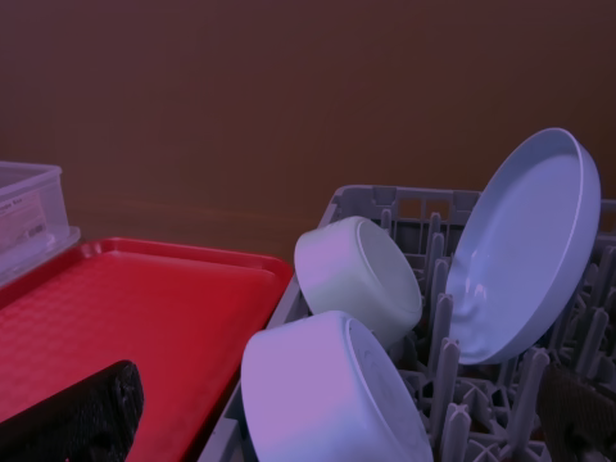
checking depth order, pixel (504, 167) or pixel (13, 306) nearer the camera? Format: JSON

{"estimate": "pixel (504, 167)"}

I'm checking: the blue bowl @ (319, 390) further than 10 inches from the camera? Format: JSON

{"estimate": false}

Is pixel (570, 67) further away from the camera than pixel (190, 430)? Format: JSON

{"estimate": true}

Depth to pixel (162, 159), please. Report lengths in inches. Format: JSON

{"estimate_in": 28.0}

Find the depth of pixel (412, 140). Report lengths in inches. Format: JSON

{"estimate_in": 22.3}

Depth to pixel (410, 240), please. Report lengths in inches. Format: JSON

{"estimate_in": 20.5}

